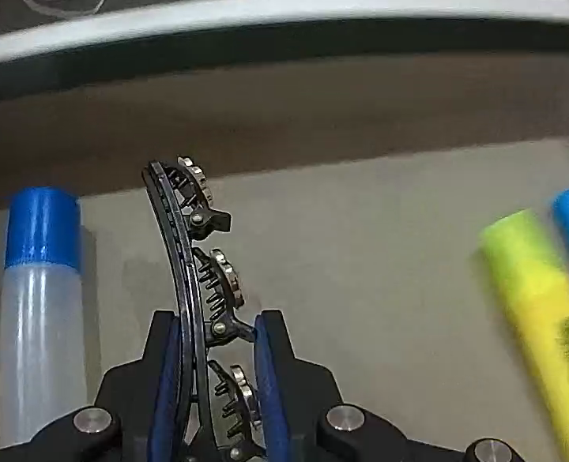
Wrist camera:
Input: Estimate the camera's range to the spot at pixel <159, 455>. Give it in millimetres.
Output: About 78 mm
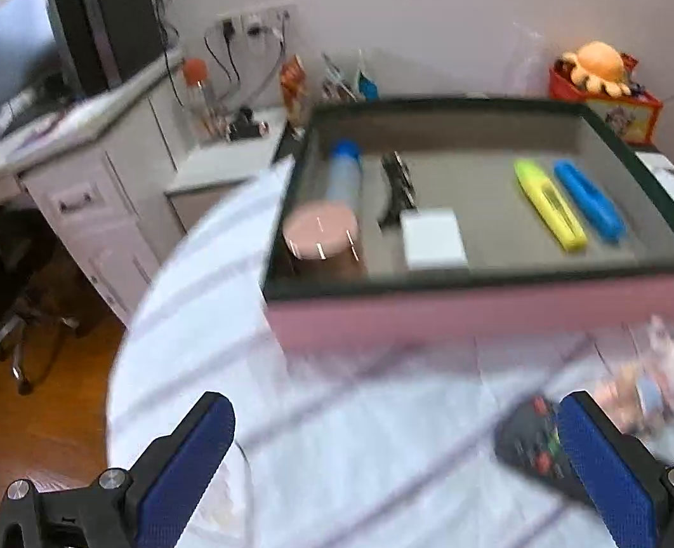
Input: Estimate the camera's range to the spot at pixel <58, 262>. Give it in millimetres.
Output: About 1545 mm
